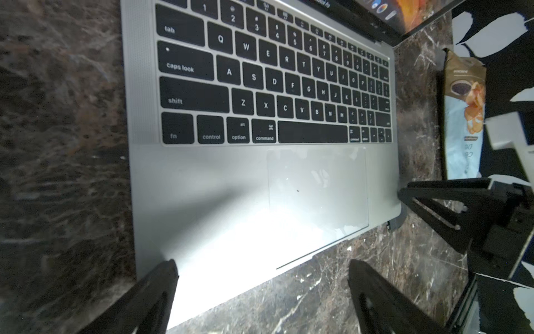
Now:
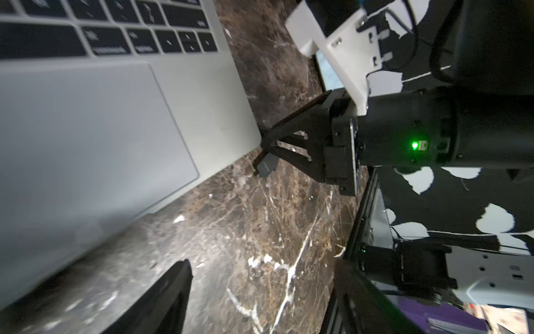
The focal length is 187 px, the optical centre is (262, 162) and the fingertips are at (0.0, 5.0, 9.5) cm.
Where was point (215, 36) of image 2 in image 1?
[392, 132]
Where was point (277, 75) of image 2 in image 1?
[414, 160]
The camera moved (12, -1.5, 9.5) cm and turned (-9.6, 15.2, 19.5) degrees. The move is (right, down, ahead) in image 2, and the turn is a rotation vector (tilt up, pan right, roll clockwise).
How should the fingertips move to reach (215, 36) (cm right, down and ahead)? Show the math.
Same point in image 1: (392, 132)
Lens distortion: small
Corrected for the turn = (392, 132) rotated by (9.6, -15.2, -19.5) degrees = (314, 73)
Parallax in x = 314 - 215 = 99 px
Pixels from centre = 314 - 262 = 52 px
Depth = (focal length * move right - pixels from centre * move ahead) / parallax = (187 * 12 - 52 * 9.5) / 99 = (2244 - 494) / 99 = 1750 / 99 = 17.7 cm
Right of the camera: about -4.4 cm
Down from the camera: about -11.1 cm
Offset = (right, down, depth) - fingertips = (-4.4, -11.1, 17.7) - (0.0, 5.0, 9.5) = (-4.4, -16.1, 8.2) cm
Would the fingertips close on that exact spot? no
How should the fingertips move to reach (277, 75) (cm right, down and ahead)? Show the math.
Same point in image 1: (414, 160)
Lens distortion: small
Corrected for the turn = (414, 160) rotated by (9.6, -15.2, -19.5) degrees = (336, 94)
Parallax in x = 336 - 277 = 59 px
Pixels from centre = 336 - 262 = 74 px
Depth = (focal length * move right - pixels from centre * move ahead) / parallax = (187 * 12 - 74 * 9.5) / 59 = (2244 - 703) / 59 = 1541 / 59 = 26.1 cm
Right of the camera: about 2.1 cm
Down from the camera: about -11.3 cm
Offset = (right, down, depth) - fingertips = (2.1, -11.3, 26.1) - (0.0, 5.0, 9.5) = (2.1, -16.3, 16.6) cm
Would the fingertips close on that exact spot? no
